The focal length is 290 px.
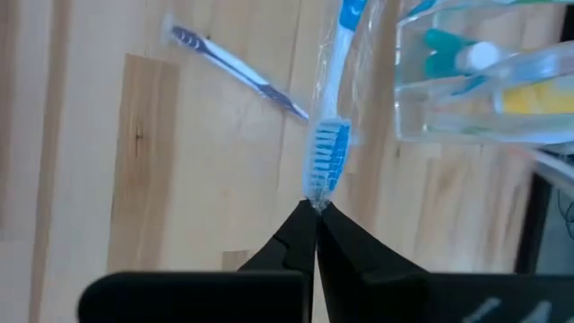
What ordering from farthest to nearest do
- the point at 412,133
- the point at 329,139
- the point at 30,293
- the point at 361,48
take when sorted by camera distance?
the point at 412,133, the point at 361,48, the point at 30,293, the point at 329,139

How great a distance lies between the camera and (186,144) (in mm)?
235

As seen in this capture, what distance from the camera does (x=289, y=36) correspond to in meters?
0.26

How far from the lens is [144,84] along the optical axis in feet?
0.71

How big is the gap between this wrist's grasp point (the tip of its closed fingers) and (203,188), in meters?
0.16

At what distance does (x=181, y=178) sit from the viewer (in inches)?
9.30

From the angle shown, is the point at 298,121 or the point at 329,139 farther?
the point at 298,121

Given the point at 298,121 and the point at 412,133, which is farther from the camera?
the point at 412,133

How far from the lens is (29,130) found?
19.1 cm

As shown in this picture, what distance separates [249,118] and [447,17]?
234 mm

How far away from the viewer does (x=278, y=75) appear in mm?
261

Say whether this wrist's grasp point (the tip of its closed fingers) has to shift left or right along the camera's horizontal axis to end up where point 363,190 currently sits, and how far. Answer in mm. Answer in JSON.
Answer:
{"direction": "right", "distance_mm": 74}

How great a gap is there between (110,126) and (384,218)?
0.942ft

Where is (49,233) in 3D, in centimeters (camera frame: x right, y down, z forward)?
(-16.6, 5.0, 20.3)

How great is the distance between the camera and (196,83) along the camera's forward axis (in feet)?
0.76

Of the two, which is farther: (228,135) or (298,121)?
(298,121)

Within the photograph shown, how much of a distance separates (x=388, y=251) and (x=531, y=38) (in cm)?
52.3

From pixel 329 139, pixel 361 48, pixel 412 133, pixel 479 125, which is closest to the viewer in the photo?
pixel 329 139

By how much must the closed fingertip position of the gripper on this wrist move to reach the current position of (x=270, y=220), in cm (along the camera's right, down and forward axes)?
(-2.6, 3.6, 16.6)

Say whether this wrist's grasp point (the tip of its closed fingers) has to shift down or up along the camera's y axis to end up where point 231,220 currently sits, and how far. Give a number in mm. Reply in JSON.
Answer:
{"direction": "down", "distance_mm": 33}

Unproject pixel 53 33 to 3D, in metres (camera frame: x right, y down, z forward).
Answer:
(-0.154, -0.085, 0.190)

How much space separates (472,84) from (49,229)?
353 millimetres

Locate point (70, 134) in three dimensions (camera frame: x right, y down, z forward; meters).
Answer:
(-0.150, -0.020, 0.201)

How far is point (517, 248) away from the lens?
0.47 m

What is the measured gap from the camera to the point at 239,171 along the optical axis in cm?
25.6

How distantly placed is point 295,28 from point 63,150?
8.18 inches

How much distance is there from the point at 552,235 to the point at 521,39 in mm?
325
